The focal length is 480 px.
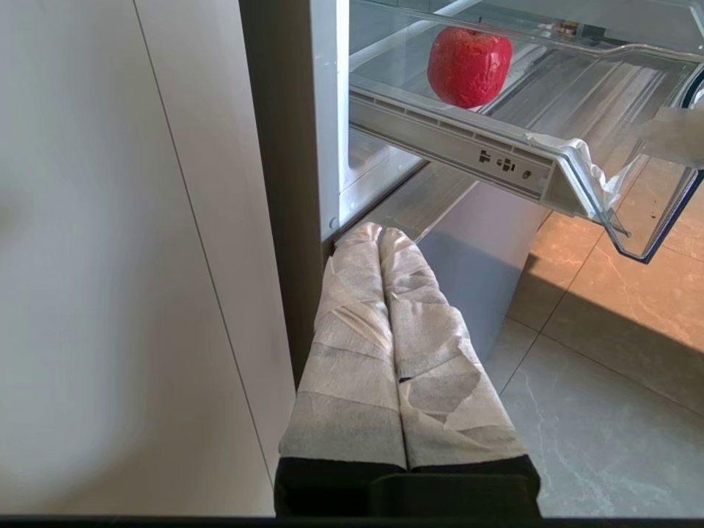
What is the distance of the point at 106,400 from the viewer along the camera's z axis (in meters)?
0.301

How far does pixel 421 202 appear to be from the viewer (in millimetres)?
473

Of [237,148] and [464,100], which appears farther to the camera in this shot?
[464,100]

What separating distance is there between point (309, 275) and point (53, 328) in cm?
22.9

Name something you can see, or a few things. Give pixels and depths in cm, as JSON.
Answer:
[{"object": "drawer", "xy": [666, 132], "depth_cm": 27.6}, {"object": "apple", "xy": [470, 65], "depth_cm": 43.5}]

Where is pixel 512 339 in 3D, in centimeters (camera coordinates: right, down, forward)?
(43.6, 20.7, 130.0)

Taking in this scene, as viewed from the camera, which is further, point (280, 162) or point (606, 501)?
point (606, 501)

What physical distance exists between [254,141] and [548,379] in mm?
1138

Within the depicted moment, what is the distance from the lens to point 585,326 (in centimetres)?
133.1

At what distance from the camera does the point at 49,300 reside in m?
0.239

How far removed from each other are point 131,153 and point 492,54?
1.106 feet

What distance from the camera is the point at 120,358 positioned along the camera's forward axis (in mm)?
298

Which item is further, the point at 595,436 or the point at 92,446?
the point at 595,436

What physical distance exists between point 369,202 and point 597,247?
4.367 ft

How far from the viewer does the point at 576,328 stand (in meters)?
1.328

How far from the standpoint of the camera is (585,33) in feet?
2.210

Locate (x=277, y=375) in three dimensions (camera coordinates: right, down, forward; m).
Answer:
(-0.075, 0.111, 0.471)

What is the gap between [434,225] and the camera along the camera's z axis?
0.458 m
